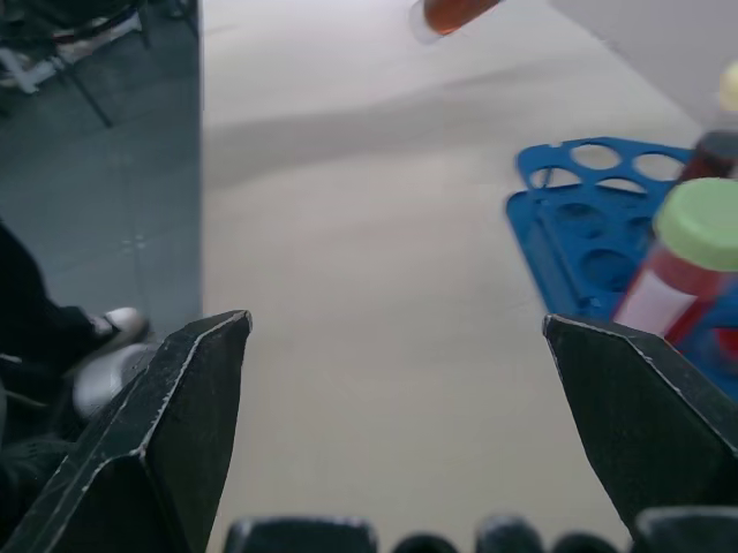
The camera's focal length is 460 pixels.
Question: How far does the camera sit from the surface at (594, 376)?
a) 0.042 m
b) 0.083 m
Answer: b

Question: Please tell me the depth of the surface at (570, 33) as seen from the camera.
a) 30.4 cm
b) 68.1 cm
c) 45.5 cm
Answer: c

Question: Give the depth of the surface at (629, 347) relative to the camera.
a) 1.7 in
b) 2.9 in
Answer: b

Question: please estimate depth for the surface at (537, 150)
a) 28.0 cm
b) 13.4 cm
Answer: a

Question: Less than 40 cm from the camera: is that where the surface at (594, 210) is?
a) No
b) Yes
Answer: b

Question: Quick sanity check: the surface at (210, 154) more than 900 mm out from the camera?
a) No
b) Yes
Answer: a

